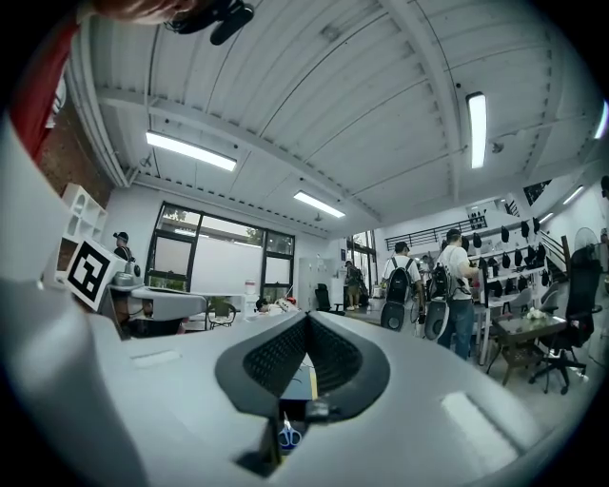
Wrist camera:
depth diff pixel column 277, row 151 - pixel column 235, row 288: -1.36 m
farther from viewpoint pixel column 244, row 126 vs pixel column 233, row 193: Pixel column 233, row 193
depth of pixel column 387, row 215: 3.33 m
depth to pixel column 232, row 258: 3.10 m
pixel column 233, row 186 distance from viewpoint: 2.49 m
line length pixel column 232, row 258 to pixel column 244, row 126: 2.68 m
